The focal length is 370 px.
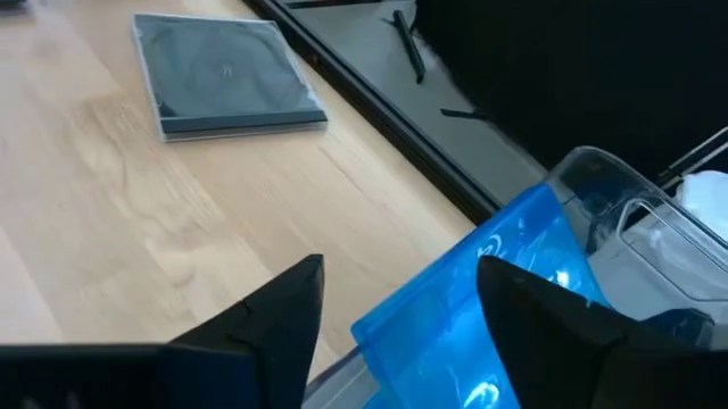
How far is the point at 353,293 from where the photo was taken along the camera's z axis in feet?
0.715

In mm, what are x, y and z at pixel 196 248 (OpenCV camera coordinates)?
(-92, 23, 200)

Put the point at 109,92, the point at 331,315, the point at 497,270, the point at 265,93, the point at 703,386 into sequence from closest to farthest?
the point at 703,386 < the point at 497,270 < the point at 331,315 < the point at 109,92 < the point at 265,93

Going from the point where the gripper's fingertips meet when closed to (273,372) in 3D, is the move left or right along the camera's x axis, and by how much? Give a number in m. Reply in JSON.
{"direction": "left", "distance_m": 0.027}

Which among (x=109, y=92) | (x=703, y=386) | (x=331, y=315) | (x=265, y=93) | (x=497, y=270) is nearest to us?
(x=703, y=386)

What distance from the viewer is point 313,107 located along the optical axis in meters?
0.299

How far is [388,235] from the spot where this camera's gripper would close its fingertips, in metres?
0.144

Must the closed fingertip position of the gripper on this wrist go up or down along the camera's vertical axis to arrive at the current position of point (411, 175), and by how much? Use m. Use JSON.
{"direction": "up", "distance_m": 0.044}

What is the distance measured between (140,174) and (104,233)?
0.137 feet

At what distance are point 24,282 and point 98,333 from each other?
4.0cm

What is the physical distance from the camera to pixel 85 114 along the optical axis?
0.733 ft

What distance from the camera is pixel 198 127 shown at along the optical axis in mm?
242

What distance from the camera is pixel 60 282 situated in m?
0.168

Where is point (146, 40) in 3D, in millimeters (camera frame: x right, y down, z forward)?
(-161, -122, 269)

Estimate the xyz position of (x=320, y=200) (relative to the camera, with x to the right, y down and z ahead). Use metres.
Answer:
(-0.031, -0.004, 0.250)

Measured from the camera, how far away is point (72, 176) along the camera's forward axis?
0.650 ft

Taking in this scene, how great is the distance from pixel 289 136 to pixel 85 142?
12.4 centimetres

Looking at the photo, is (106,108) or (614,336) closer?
(614,336)

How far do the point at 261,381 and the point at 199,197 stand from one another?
7.16 inches

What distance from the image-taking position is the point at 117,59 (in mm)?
255

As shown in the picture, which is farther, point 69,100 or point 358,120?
point 358,120

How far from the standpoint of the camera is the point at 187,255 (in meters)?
0.196

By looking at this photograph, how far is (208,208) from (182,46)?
0.146 metres

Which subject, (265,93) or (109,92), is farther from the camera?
(265,93)

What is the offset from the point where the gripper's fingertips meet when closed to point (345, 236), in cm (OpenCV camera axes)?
(-2.4, 0.1, 13.1)

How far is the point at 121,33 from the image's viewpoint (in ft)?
0.887

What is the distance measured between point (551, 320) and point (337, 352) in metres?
0.144
